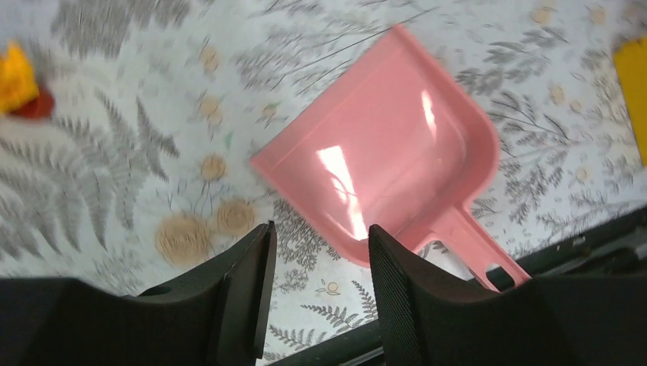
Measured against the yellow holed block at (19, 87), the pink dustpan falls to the right in the image.
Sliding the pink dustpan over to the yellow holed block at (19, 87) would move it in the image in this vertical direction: up.
